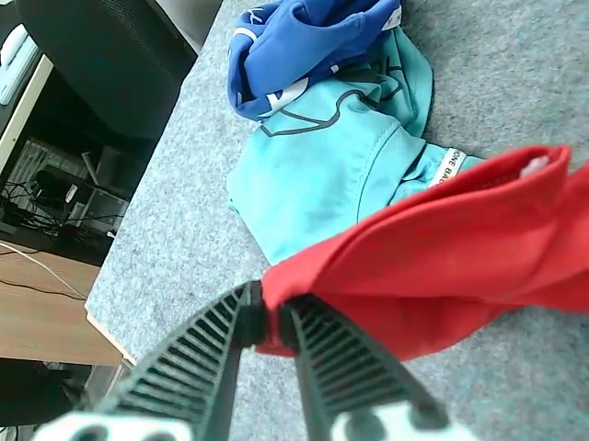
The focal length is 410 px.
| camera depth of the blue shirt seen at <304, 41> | 22 centimetres. |
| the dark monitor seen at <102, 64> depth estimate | 67 centimetres. |
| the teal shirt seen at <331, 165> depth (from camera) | 27 centimetres. |
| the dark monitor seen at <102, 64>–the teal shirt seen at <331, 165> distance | 56 centimetres. |
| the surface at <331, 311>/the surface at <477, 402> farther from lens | The surface at <477, 402>. |
